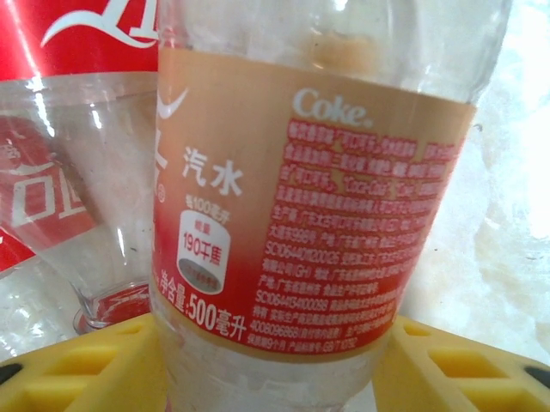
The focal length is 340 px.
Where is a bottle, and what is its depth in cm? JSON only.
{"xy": [314, 118], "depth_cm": 5.0}
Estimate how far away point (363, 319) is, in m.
0.067
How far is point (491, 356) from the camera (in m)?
0.068
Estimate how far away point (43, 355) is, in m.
0.067
